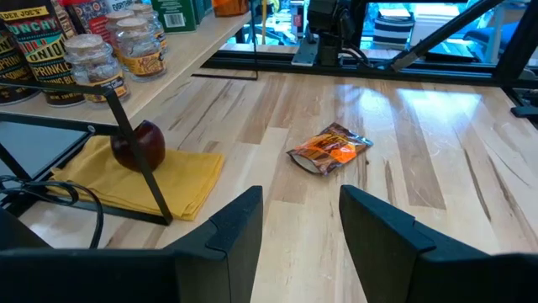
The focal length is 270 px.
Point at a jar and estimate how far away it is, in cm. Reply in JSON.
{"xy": [139, 45], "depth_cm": 28.3}
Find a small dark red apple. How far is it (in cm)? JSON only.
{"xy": [150, 138], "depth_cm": 36.8}
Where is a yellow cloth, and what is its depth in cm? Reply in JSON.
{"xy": [187, 172], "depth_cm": 39.4}
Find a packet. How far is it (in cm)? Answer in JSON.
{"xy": [334, 146], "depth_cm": 41.8}
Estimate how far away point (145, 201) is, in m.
0.355
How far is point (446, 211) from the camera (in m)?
0.337
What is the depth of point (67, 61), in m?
0.231
